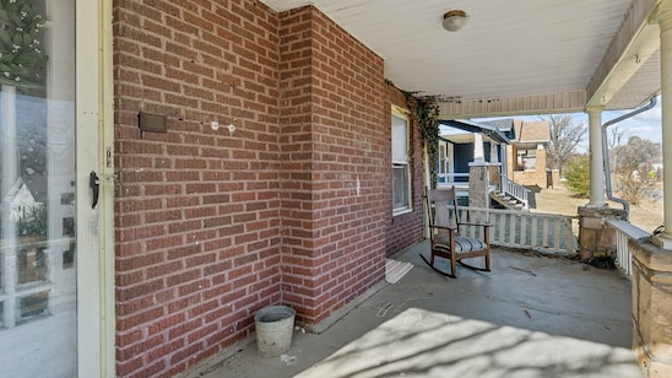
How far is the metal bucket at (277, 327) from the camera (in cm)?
229.3
